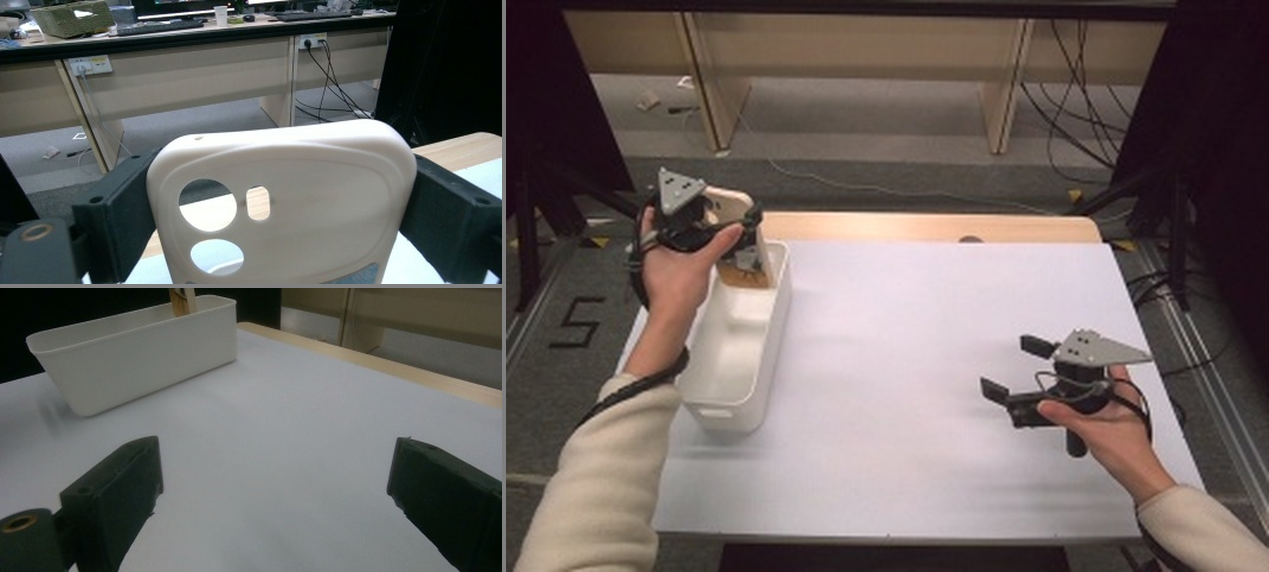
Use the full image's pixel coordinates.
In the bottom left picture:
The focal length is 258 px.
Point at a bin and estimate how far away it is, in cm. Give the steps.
Position in the image: (135, 353)
Edge pixels: (50, 378), (236, 316)
Size in the image = √((236 - 50)² + (378 - 316)²) = 196 px
Physical size ≈ 26.2 cm
Depth = focal length · physical size / size in the image = 258 · 26.2 / 196 = 34.5 cm
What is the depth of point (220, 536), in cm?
20.1
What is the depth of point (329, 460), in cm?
25.6
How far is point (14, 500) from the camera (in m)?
0.240
